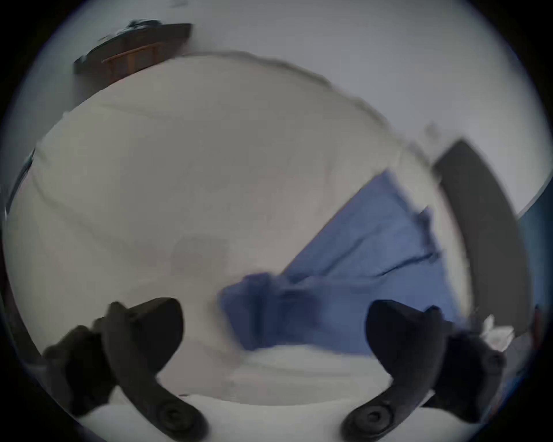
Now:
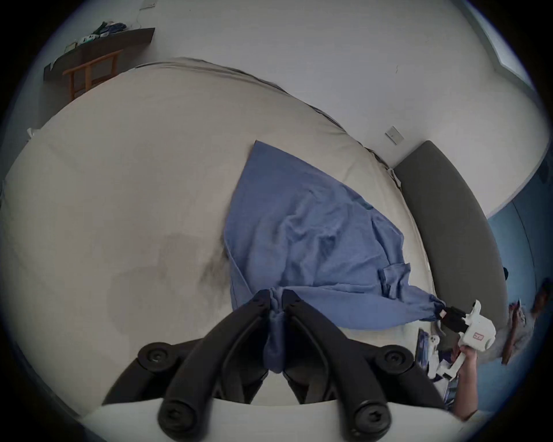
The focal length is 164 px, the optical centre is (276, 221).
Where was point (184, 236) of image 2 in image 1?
[293, 180]
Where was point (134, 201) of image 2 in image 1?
[233, 144]
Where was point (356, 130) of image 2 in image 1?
[398, 126]
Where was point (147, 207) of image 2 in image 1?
[249, 150]
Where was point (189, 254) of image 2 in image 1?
[300, 195]
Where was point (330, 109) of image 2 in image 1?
[374, 105]
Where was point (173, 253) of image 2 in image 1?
[284, 193]
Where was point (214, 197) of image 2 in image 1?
[311, 154]
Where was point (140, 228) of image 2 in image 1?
[244, 167]
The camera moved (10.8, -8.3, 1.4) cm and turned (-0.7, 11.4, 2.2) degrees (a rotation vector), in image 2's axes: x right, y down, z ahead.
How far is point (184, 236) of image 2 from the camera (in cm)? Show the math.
Same point in image 1: (293, 180)
Lens distortion: too large to triangulate
Depth by eye ≈ 21.2 cm
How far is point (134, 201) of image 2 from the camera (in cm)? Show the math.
Same point in image 1: (233, 144)
Lens distortion: too large to triangulate
Depth by eye ≈ 19.1 cm
